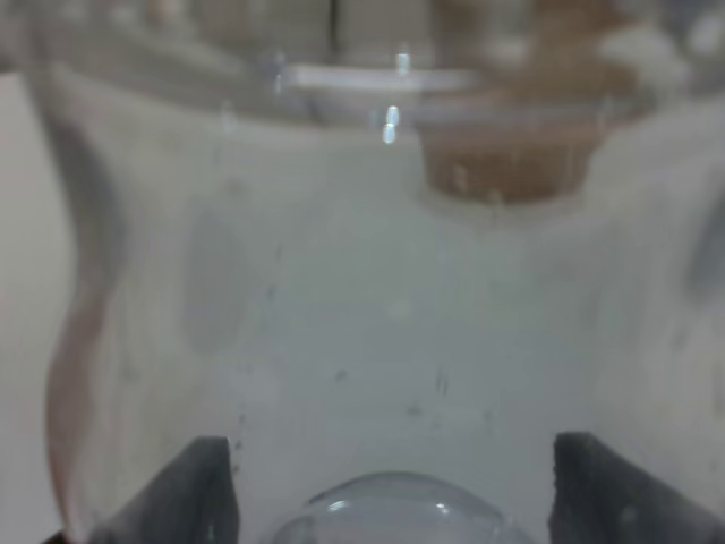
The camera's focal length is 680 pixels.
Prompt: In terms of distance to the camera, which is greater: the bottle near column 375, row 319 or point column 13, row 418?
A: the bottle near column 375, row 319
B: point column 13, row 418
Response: A

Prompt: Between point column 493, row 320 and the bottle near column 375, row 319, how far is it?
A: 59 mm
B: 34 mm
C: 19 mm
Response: B

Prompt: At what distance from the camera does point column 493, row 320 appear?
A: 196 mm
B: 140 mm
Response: A

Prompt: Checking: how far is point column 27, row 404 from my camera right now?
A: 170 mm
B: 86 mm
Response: A

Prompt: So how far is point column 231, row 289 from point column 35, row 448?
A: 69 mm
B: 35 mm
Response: A

